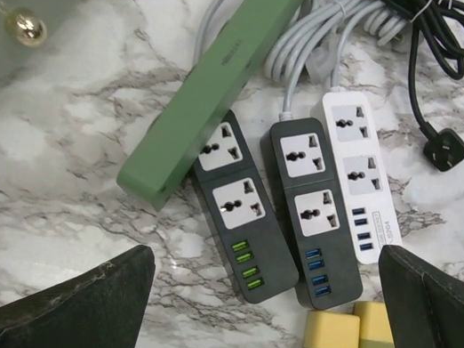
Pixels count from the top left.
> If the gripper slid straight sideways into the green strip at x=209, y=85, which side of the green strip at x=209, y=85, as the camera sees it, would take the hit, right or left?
Right
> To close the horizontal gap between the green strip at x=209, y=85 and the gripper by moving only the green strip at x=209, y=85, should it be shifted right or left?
Right
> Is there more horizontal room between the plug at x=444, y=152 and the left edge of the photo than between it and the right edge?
Yes
